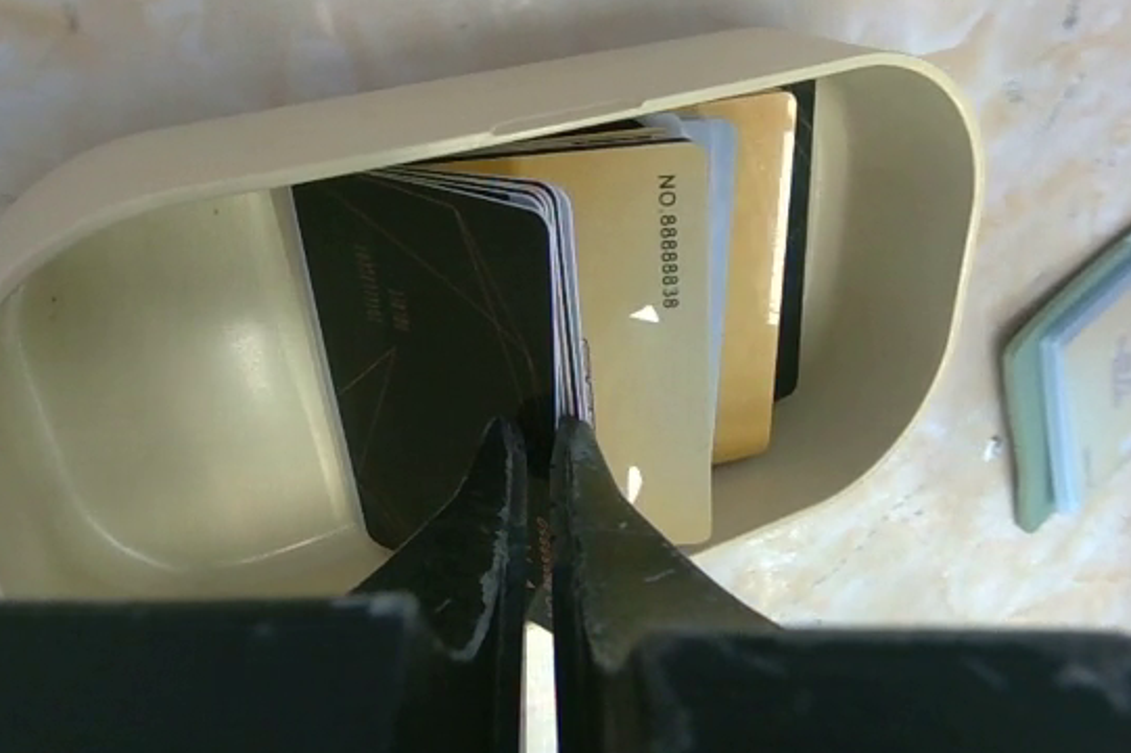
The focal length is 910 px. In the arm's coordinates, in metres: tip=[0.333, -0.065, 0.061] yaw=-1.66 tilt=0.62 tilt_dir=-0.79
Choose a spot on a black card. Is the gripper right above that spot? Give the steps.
Black card: pixel (448, 329)
Spot straight below the gripper: (444, 333)
Offset right in the image ≈ -0.011 m
Offset up in the image ≈ 0.017 m
Image right, in the arm's axes = (cos(yaw), sin(yaw)) = (cos(-1.66), sin(-1.66)) = (-0.089, -0.996)
Image up, in the arm's axes = (-sin(yaw), cos(yaw)) = (0.996, -0.089)
Move = offset right × image right + offset up × image up = -0.011 × (-0.089, -0.996) + 0.017 × (0.996, -0.089) = (0.018, 0.009) m
Goal = tip + move = (0.333, -0.065) + (0.018, 0.009) = (0.351, -0.056) m
Distance to move = √(0.018² + 0.009²) = 0.02012 m
Lined up (within 0.02 m)? 0.02012 ≥ 0.02, so no
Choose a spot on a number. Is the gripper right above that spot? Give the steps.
Number: pixel (670, 245)
Spot straight below the gripper: (444, 333)
Offset right in the image ≈ 0.031 m
Offset up in the image ≈ 0.027 m
Image right, in the arm's axes = (cos(yaw), sin(yaw)) = (cos(-1.66), sin(-1.66)) = (-0.089, -0.996)
Image up, in the arm's axes = (-sin(yaw), cos(yaw)) = (0.996, -0.089)
Move = offset right × image right + offset up × image up = 0.031 × (-0.089, -0.996) + 0.027 × (0.996, -0.089) = (0.024, -0.033) m
Goal = tip + move = (0.333, -0.065) + (0.024, -0.033) = (0.357, -0.098) m
Distance to move = √(0.024² + (-0.033)²) = 0.041 m
Lined up (within 0.02 m)? 0.041 ≥ 0.02, so no
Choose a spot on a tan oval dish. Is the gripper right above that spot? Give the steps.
Tan oval dish: pixel (477, 107)
Spot straight below the gripper: (444, 333)
Offset right in the image ≈ -0.002 m
Offset up in the image ≈ 0.052 m
Image right, in the arm's axes = (cos(yaw), sin(yaw)) = (cos(-1.66), sin(-1.66)) = (-0.089, -0.996)
Image up, in the arm's axes = (-sin(yaw), cos(yaw)) = (0.996, -0.089)
Move = offset right × image right + offset up × image up = -0.002 × (-0.089, -0.996) + 0.052 × (0.996, -0.089) = (0.052, -0.003) m
Goal = tip + move = (0.333, -0.065) + (0.052, -0.003) = (0.385, -0.068) m
Distance to move = √(0.052² + (-0.003)²) = 0.052 m
Lined up (within 0.02 m)? 0.052 ≥ 0.02, so no
